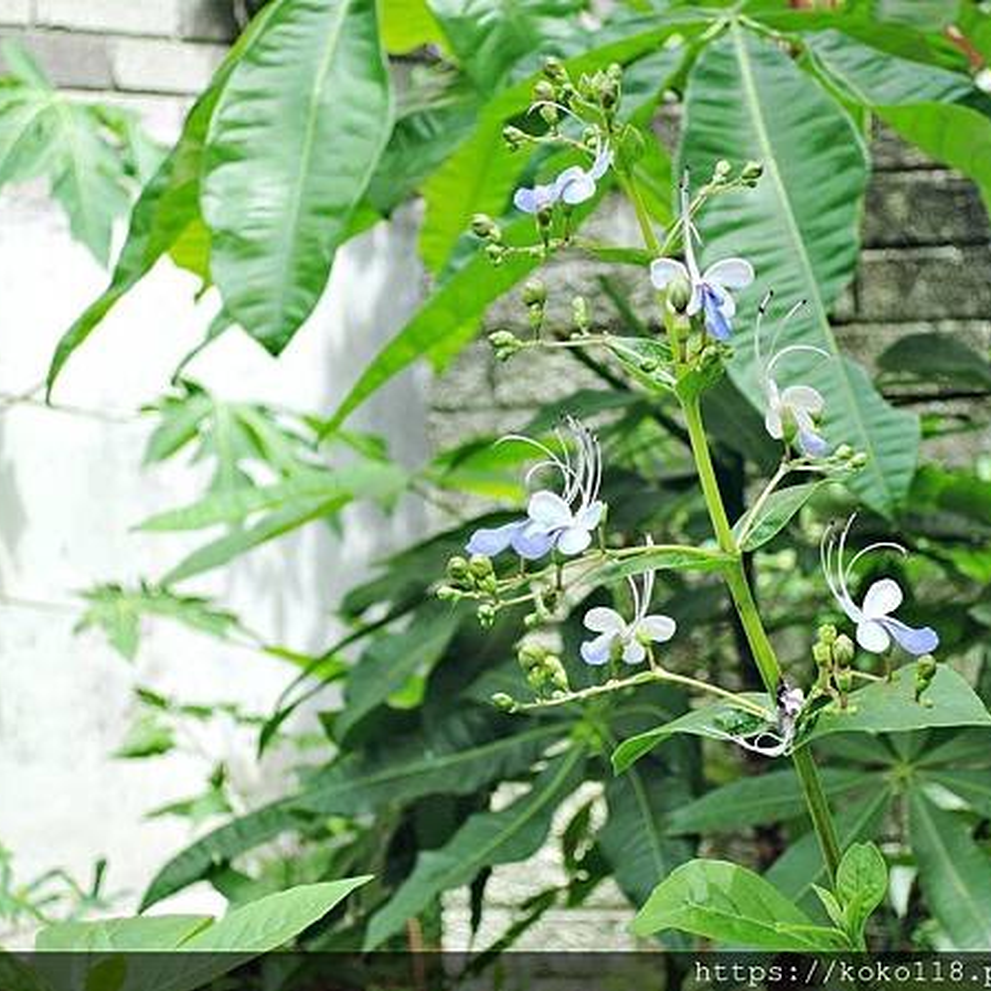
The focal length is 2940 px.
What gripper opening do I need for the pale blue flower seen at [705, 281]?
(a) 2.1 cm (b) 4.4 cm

(a) 2.1 cm

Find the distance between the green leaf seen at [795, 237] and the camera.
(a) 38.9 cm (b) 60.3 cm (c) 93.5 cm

(c) 93.5 cm

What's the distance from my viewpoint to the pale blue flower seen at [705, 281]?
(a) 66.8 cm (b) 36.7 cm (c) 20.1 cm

(a) 66.8 cm

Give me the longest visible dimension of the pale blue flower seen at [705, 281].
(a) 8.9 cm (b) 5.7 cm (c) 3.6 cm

(c) 3.6 cm

